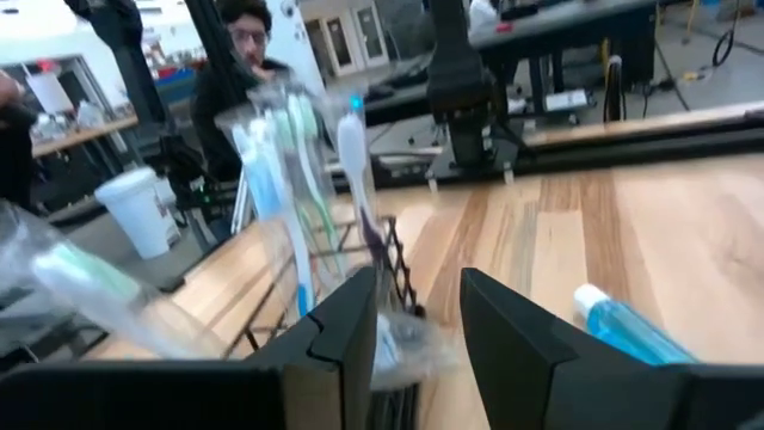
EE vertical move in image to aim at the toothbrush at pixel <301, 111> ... Up.
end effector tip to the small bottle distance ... 20cm.
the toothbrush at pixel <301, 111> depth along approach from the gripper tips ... 19cm.
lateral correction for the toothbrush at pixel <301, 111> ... Left.
